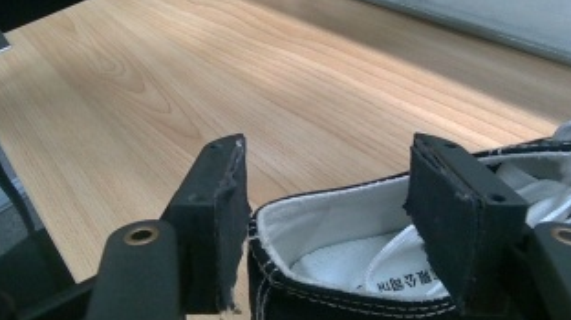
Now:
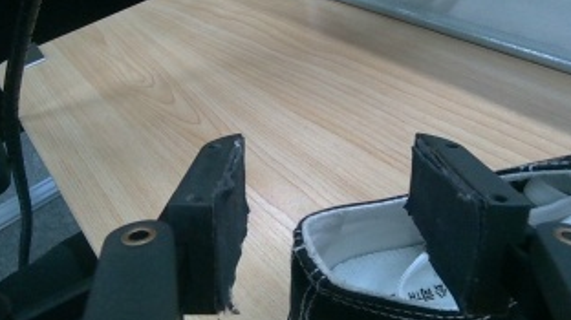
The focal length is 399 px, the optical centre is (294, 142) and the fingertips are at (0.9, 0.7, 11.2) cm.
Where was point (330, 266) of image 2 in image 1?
[294, 257]
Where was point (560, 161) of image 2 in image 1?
[530, 144]
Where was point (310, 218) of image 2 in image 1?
[266, 207]
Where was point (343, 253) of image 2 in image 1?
[308, 243]
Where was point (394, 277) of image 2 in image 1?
[363, 267]
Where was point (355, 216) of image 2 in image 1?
[319, 204]
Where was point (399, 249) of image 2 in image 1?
[370, 238]
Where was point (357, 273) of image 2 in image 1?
[324, 264]
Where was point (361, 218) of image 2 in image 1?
[326, 206]
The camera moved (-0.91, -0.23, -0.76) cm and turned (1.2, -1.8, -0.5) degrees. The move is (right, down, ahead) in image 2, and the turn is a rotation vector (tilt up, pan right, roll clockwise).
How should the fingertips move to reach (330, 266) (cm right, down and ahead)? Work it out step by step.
Match in image 1: (294, 257)
Lens distortion: small
Without the rotation = (294, 257) rotated by (-1.2, 1.8, 0.5) degrees = (306, 266)
Shift in x = 306 - 330 = -24 px
Pixels from centre = 306 - 294 = 12 px
Depth = (focal length * move right - pixels from centre * move ahead) / shift = (399 * (-0.91) - 12 * (-0.76)) / (-24) = (-363.09 - (-9.12)) / (-24) = -353.97 / (-24) = 14.7 cm
Right of the camera = (x - centre x) * depth / focal length = (330 - 294) * 14.7 / 399 = 1.3 cm
Down from the camera = (y - centre y) * depth / focal length = (266 - 142) * 14.7 / 399 = 4.6 cm
From the fingertips = (right, down, depth) - fingertips = (1.3, 4.6, 14.7) - (0.9, 0.7, 11.2) = (0.4, 3.9, 3.5) cm
Between the fingers? no
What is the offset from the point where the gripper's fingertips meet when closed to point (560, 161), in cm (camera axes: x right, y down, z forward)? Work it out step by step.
Match in image 1: (530, 144)
Lens distortion: small
Without the rotation = (530, 144) rotated by (-1.2, 1.8, 0.5) degrees = (547, 155)
Shift in x = 547 - 560 = -13 px
Pixels from centre = 547 - 294 = 253 px
Depth = (focal length * move right - pixels from centre * move ahead) / shift = (399 * (-0.91) - 253 * (-0.76)) / (-13) = (-363.09 - (-192.28)) / (-13) = -170.81 / (-13) = 13.1 cm
Right of the camera = (x - centre x) * depth / focal length = (560 - 294) * 13.1 / 399 = 8.7 cm
Down from the camera = (y - centre y) * depth / focal length = (161 - 142) * 13.1 / 399 = 0.6 cm
From the fingertips = (right, down, depth) - fingertips = (8.7, 0.6, 13.1) - (0.9, 0.7, 11.2) = (7.8, -0.1, 1.9) cm
Between the fingers? no
